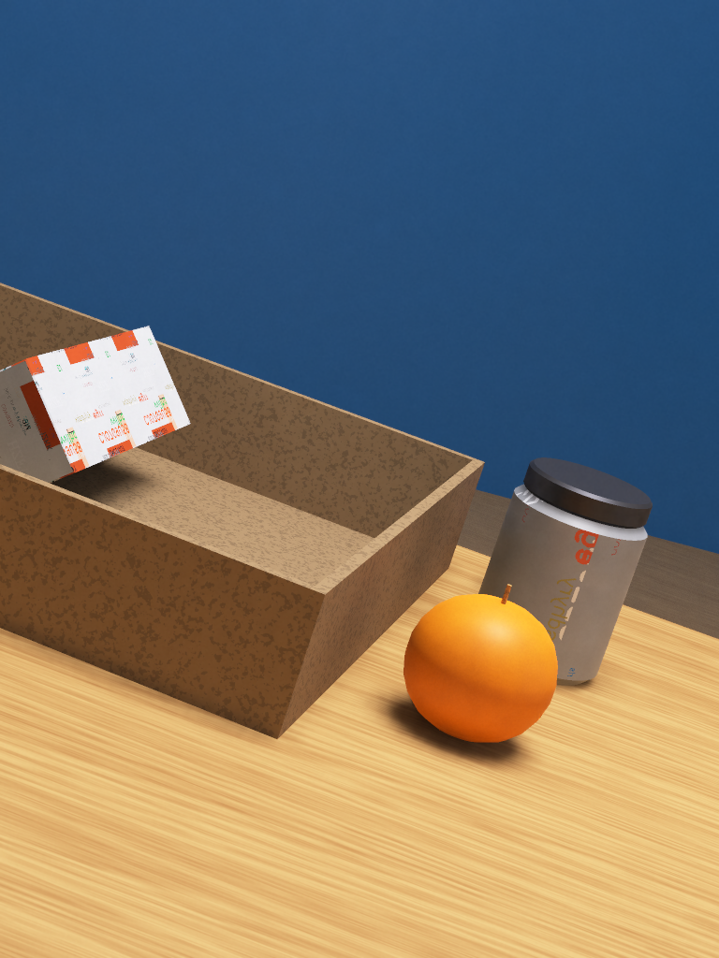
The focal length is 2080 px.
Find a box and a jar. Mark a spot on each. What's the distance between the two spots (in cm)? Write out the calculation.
Box: pixel (85, 404), depth ≈ 117.6 cm
Jar: pixel (570, 557), depth ≈ 117.0 cm
Gap in the image plane ≈ 28.6 cm
Depth gap = 117.6 − 117.0 = 0.6 cm
Distance = √(gap in the image plane² + depth gap²) = √(28.6² + 0.6²) = 28.6 cm
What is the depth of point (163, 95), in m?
4.181
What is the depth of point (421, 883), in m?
0.877
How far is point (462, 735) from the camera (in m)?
1.043
